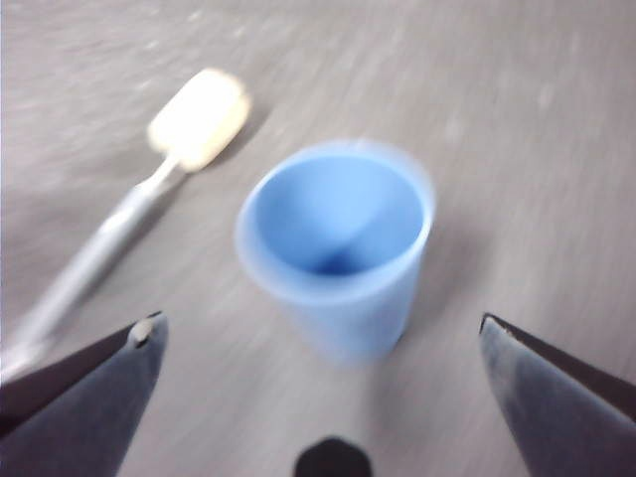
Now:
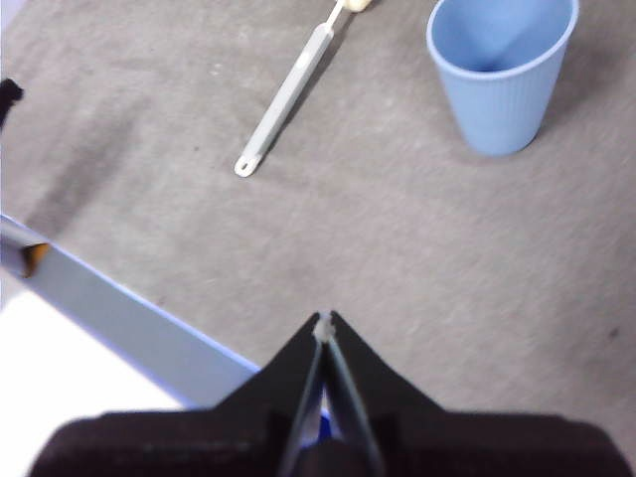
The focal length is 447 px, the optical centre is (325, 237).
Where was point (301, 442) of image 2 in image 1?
on the gripper
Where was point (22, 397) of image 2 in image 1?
out of view
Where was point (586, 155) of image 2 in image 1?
[462, 370]
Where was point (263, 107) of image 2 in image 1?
[49, 279]
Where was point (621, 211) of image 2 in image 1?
[514, 457]
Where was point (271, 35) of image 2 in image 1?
[85, 186]
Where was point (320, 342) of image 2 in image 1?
on the gripper
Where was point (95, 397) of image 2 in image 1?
out of view
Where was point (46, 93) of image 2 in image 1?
out of view
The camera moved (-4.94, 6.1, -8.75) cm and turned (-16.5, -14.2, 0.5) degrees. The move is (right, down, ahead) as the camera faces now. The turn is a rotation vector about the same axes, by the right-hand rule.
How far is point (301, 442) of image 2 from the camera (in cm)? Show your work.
Same point in image 1: it moves with the camera, so can't triangulate
Depth ~ 8.9 cm
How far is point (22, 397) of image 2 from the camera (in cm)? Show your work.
Same point in image 1: out of view, so can't triangulate
Depth ~ 40.9 cm
